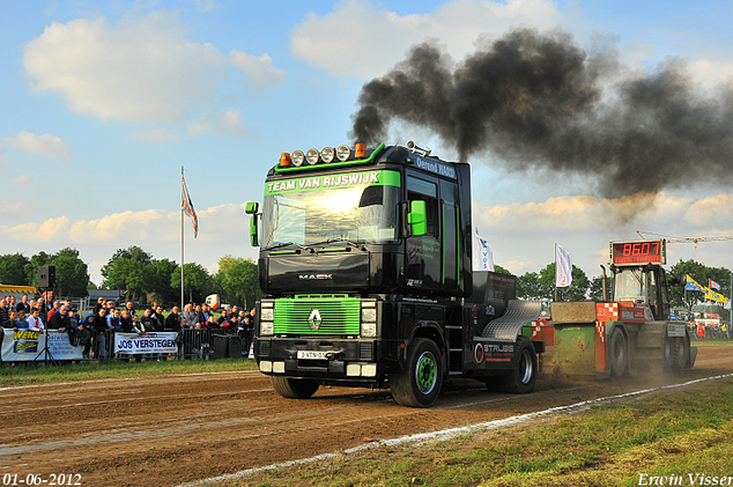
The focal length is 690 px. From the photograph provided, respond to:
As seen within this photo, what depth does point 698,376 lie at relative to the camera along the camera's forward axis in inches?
662

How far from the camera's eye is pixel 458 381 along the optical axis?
1434 centimetres

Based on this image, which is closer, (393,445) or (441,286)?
(393,445)

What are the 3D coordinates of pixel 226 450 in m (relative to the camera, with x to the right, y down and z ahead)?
(-1.36, 2.00, 6.67)

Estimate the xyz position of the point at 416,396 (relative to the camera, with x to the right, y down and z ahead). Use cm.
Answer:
(71, 215, 973)

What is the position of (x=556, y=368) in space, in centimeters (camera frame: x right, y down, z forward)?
(420, 275, 1523)

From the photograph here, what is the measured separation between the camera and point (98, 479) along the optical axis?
5.49 metres

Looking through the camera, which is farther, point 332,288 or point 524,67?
point 524,67

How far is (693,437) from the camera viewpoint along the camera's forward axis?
7490 millimetres

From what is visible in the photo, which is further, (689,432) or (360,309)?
(360,309)

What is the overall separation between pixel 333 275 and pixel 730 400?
663 centimetres

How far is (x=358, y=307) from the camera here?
30.7ft

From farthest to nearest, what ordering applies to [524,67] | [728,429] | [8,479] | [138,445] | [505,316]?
[524,67] → [505,316] → [728,429] → [138,445] → [8,479]

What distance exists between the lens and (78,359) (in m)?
18.2

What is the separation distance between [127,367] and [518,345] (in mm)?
10279

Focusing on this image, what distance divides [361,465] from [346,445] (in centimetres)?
95

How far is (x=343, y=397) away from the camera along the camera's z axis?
11.4 meters

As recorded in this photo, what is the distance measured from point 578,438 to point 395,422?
2209mm

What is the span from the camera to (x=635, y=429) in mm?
7929

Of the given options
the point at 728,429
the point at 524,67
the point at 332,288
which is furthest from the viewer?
the point at 524,67

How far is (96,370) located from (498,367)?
32.9 feet

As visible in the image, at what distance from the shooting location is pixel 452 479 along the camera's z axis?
222 inches

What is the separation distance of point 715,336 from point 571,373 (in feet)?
169
